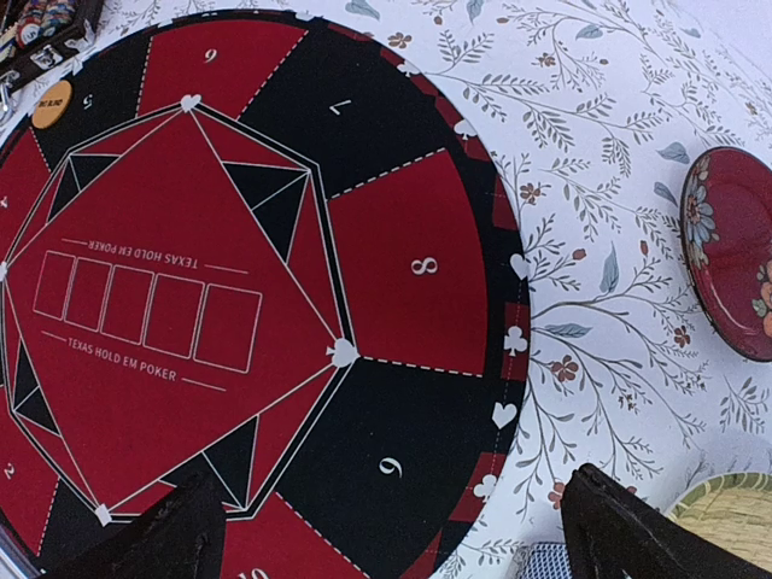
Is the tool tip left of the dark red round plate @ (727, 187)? Yes
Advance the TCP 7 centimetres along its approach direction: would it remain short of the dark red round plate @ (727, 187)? Yes
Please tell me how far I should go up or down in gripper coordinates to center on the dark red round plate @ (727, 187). Up 5.8 centimetres
